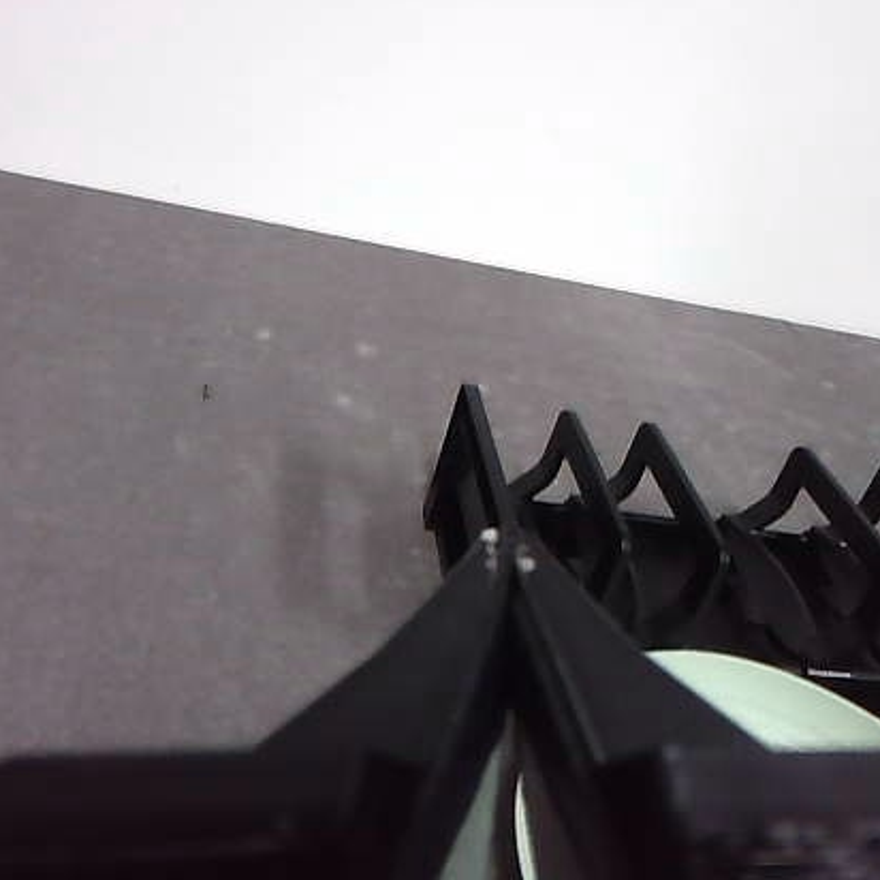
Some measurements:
<question>You're looking through the wrist camera. How would you move to aim straight at the green plate at (770, 708), in inches? Round it. Tell me briefly.</question>
<answer>Needs 4 in right and 8 in down to point at the green plate at (770, 708).</answer>
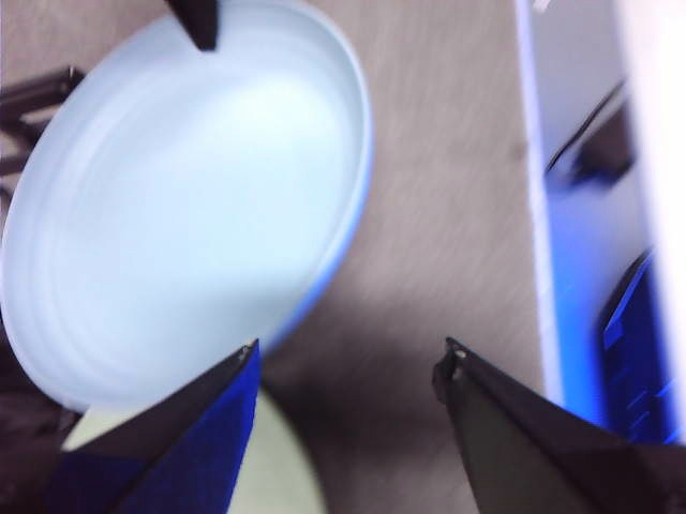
<question>You're looking through the wrist camera. How would you move to aim straight at the blue plate at (181, 193), in inches? Round it. Tell me briefly.</question>
<answer>Needs 4 in left and 0 in up to point at the blue plate at (181, 193).</answer>
